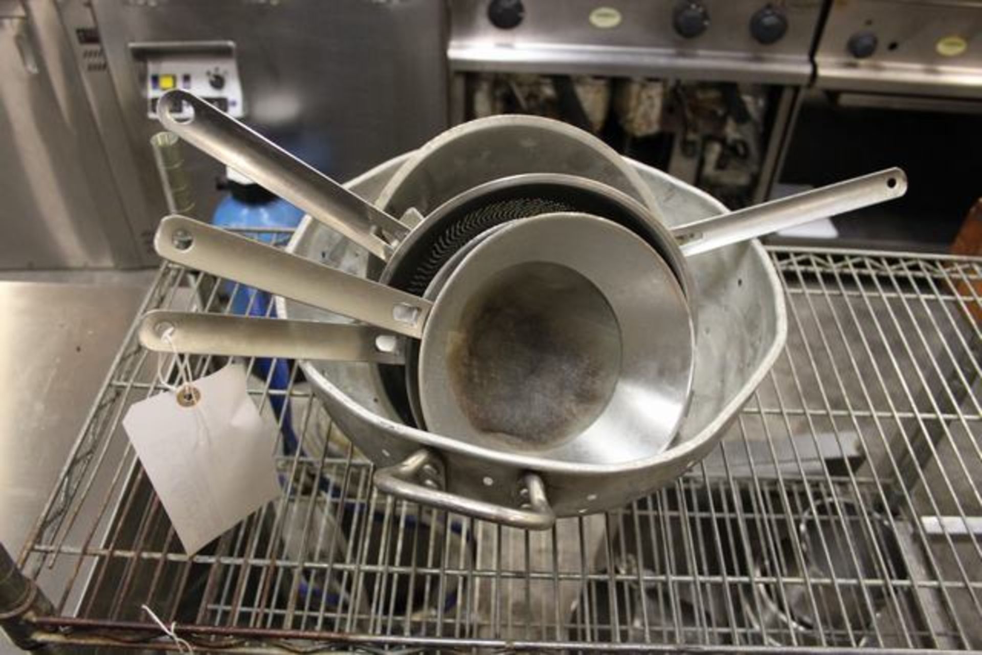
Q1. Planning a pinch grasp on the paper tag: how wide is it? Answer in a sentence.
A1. The paper tag is roughly 9.4 cm across.

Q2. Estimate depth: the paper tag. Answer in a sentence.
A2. Seen from the camera, the paper tag lies at a depth of 70.8 cm.

